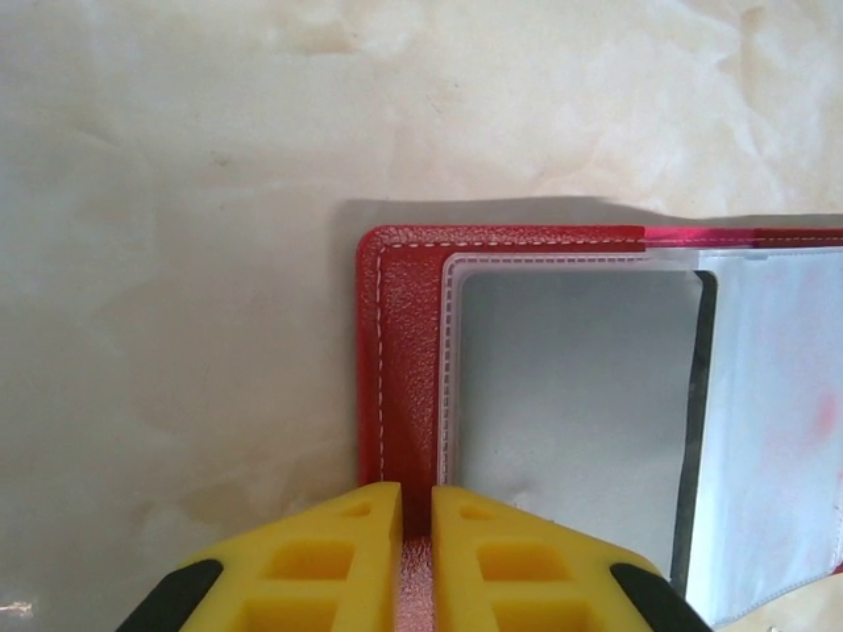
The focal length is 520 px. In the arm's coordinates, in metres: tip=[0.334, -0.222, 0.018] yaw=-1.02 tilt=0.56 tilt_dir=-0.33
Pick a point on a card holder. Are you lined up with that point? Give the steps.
Card holder: pixel (402, 357)
Where the gripper would land: (417, 509)
Error right in the image ≈ -0.004 m
Error up in the image ≈ 0.028 m
Image right, in the arm's axes = (cos(yaw), sin(yaw)) = (cos(-1.02), sin(-1.02)) = (0.523, -0.852)
Image up, in the arm's axes = (-sin(yaw), cos(yaw)) = (0.852, 0.523)
Move = error right * image right + error up * image up = -0.004 * (0.523, -0.852) + 0.028 * (0.852, 0.523) = (0.022, 0.018) m
New position = tip + move = (0.334, -0.222) + (0.022, 0.018) = (0.356, -0.204) m
Distance to move = sqrt(0.022^2 + 0.018^2) = 0.028 m
Lined up (within 0.02 m)? 0.028 >= 0.02, so no
